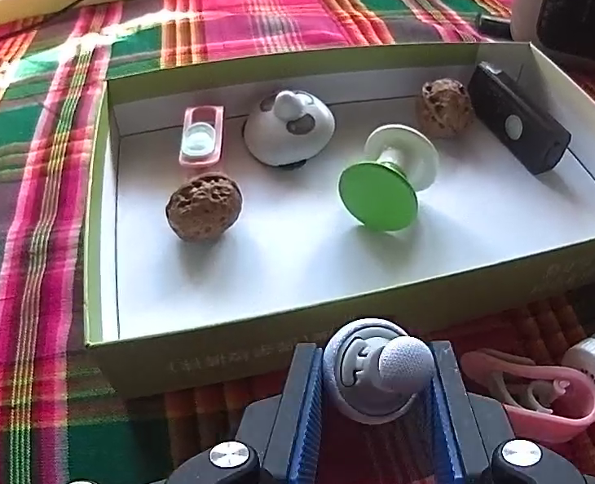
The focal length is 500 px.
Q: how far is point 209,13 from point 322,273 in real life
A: 9.9 inches
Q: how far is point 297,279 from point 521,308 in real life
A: 3.4 inches
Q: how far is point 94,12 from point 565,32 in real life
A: 14.3 inches
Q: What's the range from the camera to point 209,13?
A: 13.7 inches
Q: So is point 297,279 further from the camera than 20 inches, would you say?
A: no
